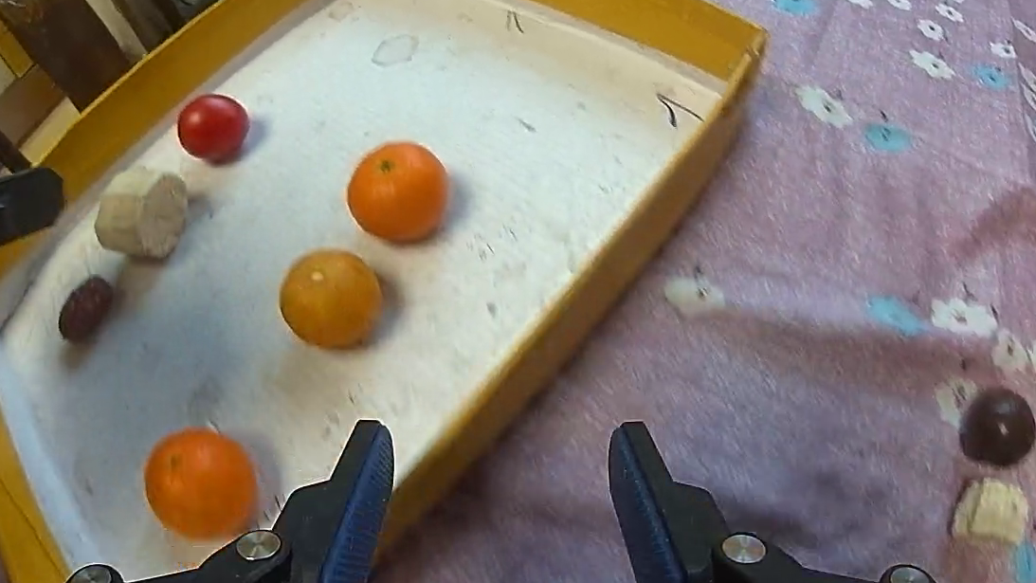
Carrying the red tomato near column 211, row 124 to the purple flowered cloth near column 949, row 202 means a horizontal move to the right in the frame.
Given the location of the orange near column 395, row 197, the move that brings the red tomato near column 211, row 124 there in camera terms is 8.9 cm to the right, 4.0 cm down and 3.6 cm back.
